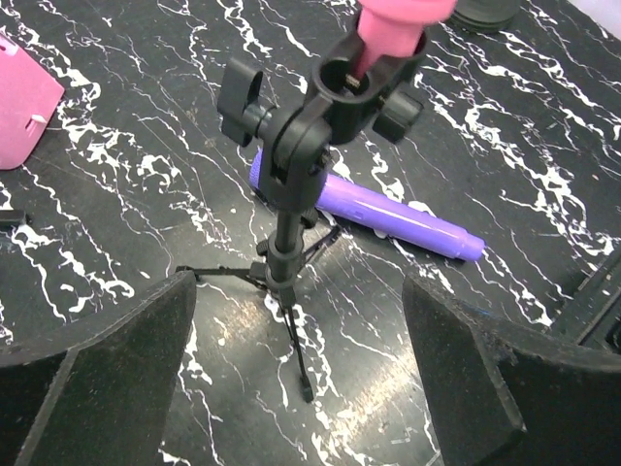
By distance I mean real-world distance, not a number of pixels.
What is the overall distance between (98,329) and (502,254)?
0.393 metres

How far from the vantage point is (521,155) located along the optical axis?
42.9cm

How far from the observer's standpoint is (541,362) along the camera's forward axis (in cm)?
6.5

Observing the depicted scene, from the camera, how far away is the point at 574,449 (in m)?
0.060

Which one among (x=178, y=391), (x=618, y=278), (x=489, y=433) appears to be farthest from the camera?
(x=618, y=278)

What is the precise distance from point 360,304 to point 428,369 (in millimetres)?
244

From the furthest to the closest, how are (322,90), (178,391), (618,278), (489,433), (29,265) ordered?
(618,278) > (29,265) > (178,391) > (322,90) > (489,433)

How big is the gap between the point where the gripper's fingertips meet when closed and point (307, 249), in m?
0.222

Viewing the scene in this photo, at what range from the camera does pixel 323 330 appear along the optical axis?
1.150 feet

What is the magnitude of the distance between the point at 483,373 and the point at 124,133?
0.411 metres

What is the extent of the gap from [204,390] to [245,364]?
4.0 centimetres

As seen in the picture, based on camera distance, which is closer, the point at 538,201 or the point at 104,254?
the point at 104,254

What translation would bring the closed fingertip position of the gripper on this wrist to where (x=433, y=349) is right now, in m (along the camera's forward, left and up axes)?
(-0.035, -0.041, -0.016)

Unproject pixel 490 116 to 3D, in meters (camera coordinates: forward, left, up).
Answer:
(0.443, -0.220, 0.141)

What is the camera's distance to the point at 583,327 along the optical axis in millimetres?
374

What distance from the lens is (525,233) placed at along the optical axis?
399 mm

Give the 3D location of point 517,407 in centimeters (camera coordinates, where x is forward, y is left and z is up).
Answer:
(7.1, -4.1, -3.2)

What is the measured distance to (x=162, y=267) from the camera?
356mm

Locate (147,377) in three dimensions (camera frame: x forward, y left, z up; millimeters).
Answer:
(104, 43, -39)

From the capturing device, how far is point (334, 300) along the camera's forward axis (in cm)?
36.0

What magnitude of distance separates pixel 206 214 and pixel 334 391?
206mm

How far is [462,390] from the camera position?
0.310 ft

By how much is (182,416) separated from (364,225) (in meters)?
0.234

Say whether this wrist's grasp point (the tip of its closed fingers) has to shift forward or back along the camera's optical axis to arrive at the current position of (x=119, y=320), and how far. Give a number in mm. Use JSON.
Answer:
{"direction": "back", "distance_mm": 57}

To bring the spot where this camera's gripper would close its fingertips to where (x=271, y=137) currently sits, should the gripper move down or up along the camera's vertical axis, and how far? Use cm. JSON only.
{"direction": "up", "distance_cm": 4.5}

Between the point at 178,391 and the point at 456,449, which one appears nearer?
the point at 456,449

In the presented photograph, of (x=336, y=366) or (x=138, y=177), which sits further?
(x=138, y=177)
